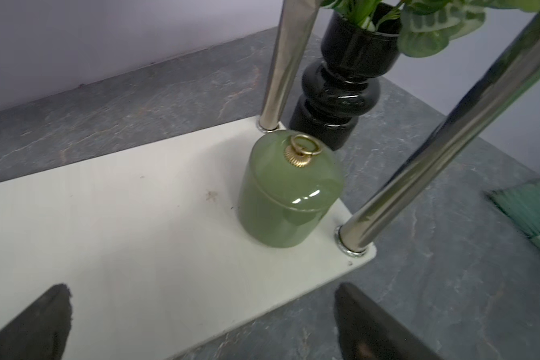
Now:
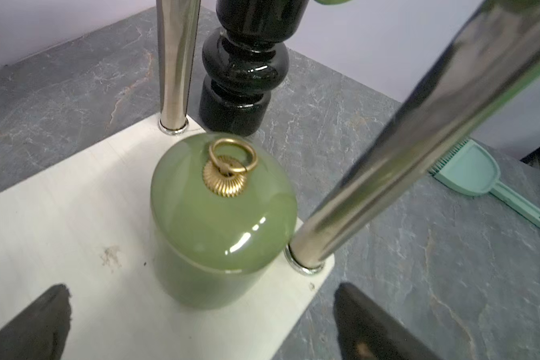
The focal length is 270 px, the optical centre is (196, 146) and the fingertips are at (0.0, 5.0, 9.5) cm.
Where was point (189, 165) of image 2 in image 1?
[276, 145]
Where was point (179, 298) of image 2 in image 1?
[249, 231]
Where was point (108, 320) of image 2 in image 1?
[204, 229]
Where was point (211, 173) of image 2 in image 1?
[289, 151]
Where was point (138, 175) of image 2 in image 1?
[235, 153]
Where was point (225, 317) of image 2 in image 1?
[278, 256]
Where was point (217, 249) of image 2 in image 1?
[284, 195]
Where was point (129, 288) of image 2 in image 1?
[220, 218]
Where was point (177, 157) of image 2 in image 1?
[269, 141]
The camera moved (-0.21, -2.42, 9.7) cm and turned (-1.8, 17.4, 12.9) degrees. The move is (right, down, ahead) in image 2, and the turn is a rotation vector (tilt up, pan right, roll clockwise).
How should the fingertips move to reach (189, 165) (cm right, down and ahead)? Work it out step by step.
Same point in image 1: (276, 145)
Lens distortion: small
With the camera's turn undone = (276, 145) rotated by (1.8, -17.4, -12.9) degrees = (189, 129)
Parallax in y = 129 - 165 = -36 px
Pixels from centre = 129 - 146 = -17 px
Depth = (focal length * move down - pixels from centre * move ahead) / parallax = (270 * (-2.42) - (-17) * 9.7) / (-36) = (-653.4 - (-164.9)) / (-36) = -488.5 / (-36) = 13.6 cm
Right of the camera = (x - centre x) * depth / focal length = (189 - 196) * 13.6 / 270 = -0.4 cm
Down from the camera = (y - centre y) * depth / focal length = (165 - 146) * 13.6 / 270 = 1.0 cm
From the fingertips = (right, down, depth) - fingertips = (-0.4, 1.0, 13.6) - (0.0, 5.0, 9.5) = (-0.4, -4.0, 4.1) cm
If I closed now, would that point be between the fingertips? no
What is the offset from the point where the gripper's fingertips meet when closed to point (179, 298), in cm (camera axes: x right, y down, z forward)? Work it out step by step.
Same point in image 1: (249, 231)
Lens distortion: small
With the camera's turn undone = (249, 231) rotated by (1.8, -17.4, -12.9) degrees = (183, 216)
Parallax in y = 216 - 298 = -82 px
Pixels from centre = 216 - 146 = 70 px
Depth = (focal length * move down - pixels from centre * move ahead) / parallax = (270 * (-2.42) - 70 * 9.7) / (-82) = (-653.4 - 679) / (-82) = -1332.4 / (-82) = 16.2 cm
Right of the camera: about -1.0 cm
Down from the camera: about 8.6 cm
From the fingertips = (right, down, depth) - fingertips = (-1.0, 8.6, 16.2) - (0.0, 5.0, 9.5) = (-1.0, 3.6, 6.7) cm
If I closed now, would that point be between the fingertips? no
